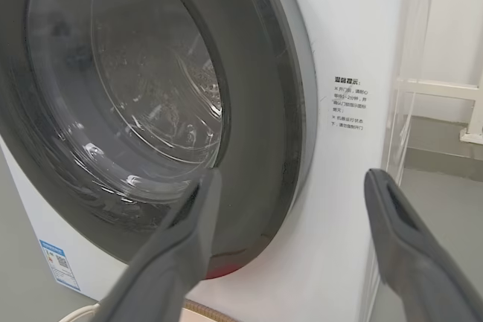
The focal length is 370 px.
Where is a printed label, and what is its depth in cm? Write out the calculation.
Pixel: (351, 97)
Edge pixels: (346, 129), (353, 78)
Size in pixels = √((353 − 346)² + (129 − 78)²) = 51 px
Real size ≈ 4.7 cm
Distance from the camera = focal length × real size / size in pixels = 370 × 4.7 / 51 = 34.1 cm
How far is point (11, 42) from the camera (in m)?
0.458
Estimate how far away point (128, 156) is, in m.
0.530
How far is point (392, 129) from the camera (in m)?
0.356
